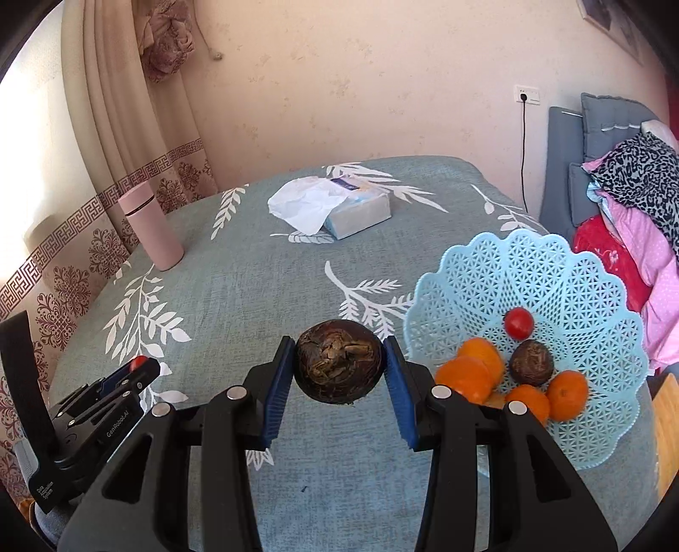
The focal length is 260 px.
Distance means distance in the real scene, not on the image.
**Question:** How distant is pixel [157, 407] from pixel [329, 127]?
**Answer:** 1.089 meters

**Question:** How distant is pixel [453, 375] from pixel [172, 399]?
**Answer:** 0.259 meters

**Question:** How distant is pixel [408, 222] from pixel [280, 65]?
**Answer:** 0.913 meters

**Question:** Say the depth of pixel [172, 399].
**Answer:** 0.210 meters

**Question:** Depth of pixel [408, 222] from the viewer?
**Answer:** 0.349 meters

